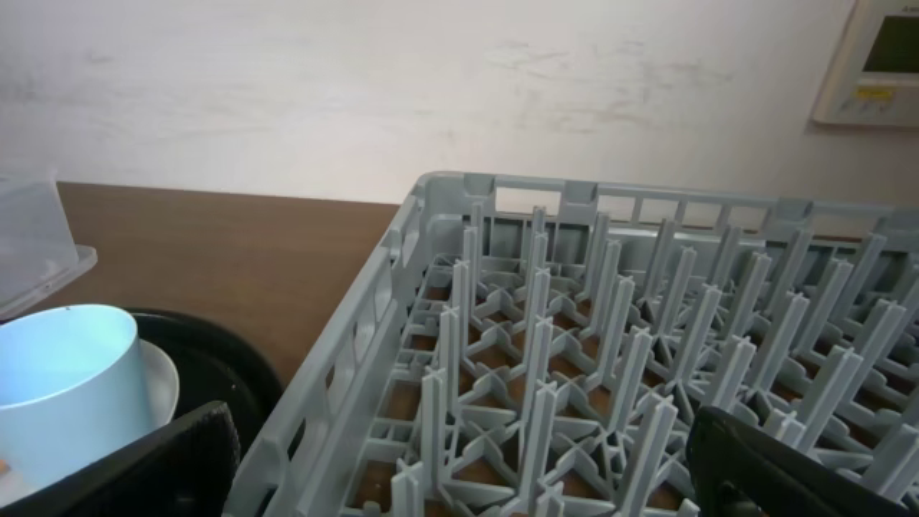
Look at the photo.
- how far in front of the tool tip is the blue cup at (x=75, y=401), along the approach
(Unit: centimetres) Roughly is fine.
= 9
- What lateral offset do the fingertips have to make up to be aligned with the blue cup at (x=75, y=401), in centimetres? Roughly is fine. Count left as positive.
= 17
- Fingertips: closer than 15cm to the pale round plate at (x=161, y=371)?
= No
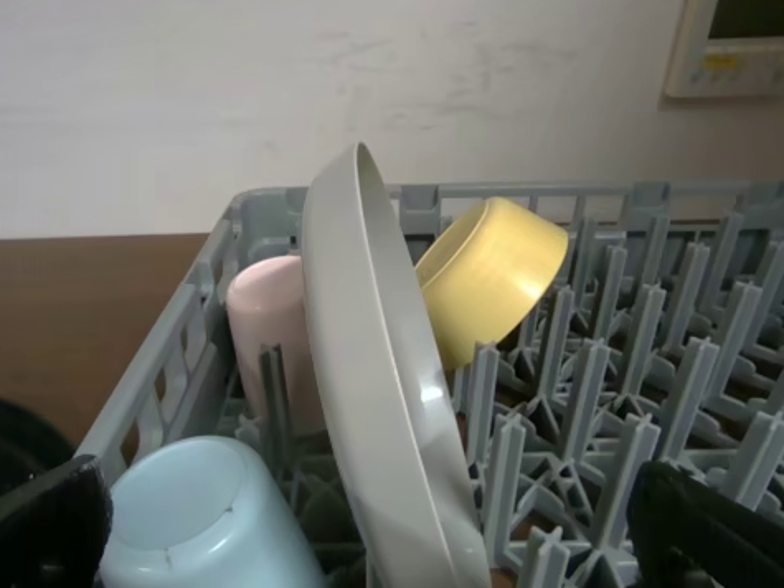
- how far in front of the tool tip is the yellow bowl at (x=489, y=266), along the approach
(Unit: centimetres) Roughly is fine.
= 21
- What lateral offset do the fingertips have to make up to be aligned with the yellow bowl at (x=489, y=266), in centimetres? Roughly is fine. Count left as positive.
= -7
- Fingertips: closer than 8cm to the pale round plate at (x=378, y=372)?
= Yes
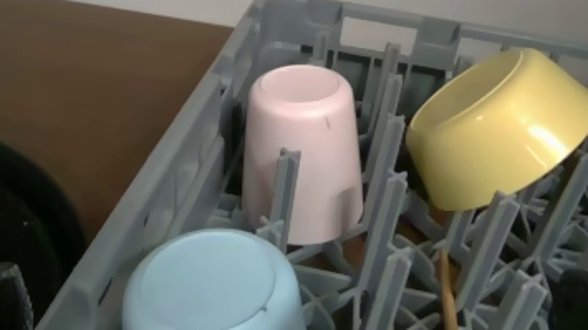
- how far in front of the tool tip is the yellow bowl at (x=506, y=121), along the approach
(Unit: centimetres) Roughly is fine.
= 19
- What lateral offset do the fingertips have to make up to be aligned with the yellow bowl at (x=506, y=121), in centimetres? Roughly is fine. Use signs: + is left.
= -12
